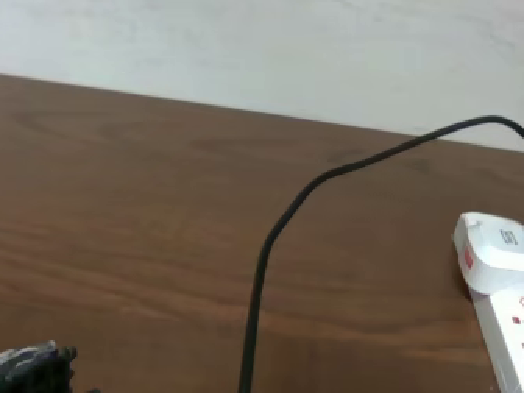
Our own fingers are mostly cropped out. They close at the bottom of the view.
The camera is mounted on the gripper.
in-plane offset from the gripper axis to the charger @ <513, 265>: 12.9 centimetres right, 10.1 centimetres down
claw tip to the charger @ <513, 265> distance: 26.3 centimetres
